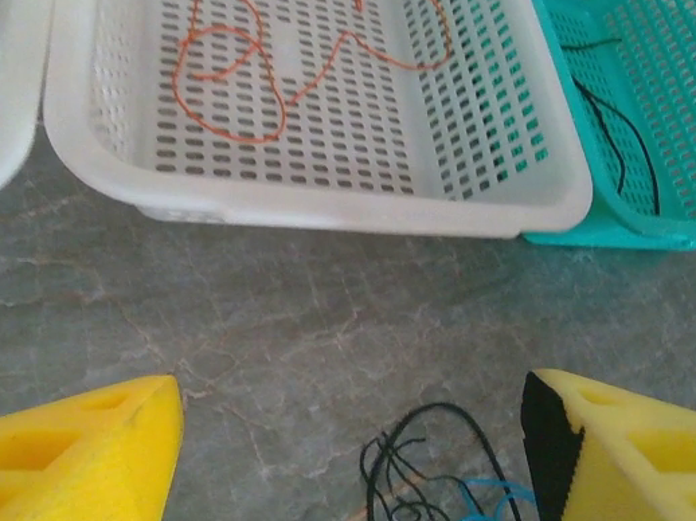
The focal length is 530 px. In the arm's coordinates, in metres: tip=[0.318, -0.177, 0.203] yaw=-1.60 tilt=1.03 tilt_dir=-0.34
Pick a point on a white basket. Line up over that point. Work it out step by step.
White basket: at (466, 148)
Going straight down, the gripper lands at: (170, 459)
Error right in the picture ≈ 0.155 m
Error up in the picture ≈ 0.188 m
Picture right, in the arm's axes = (cos(yaw), sin(yaw)) = (cos(-1.60), sin(-1.60)) = (-0.029, -1.000)
Picture up, in the arm's axes = (-sin(yaw), cos(yaw)) = (1.000, -0.029)
Move = error right × picture right + error up × picture up = 0.155 × (-0.029, -1.000) + 0.188 × (1.000, -0.029) = (0.184, -0.160) m
Goal = tip + move = (0.318, -0.177) + (0.184, -0.160) = (0.502, -0.337) m
Length of the move = √(0.184² + (-0.160)²) = 0.244 m
Lined up before moving (within 0.02 m)? 0.244 ≥ 0.02, so no
